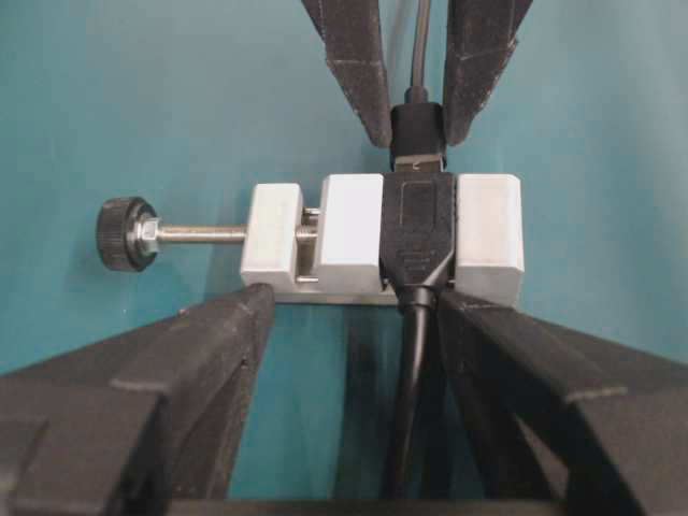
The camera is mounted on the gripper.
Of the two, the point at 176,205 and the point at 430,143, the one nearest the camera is the point at 430,143.
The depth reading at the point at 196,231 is 18 centimetres.
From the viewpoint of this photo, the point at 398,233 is 16 centimetres away.
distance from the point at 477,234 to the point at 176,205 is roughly 9 centimetres
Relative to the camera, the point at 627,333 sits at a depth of 17 centimetres.
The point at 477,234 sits 16 centimetres from the camera.
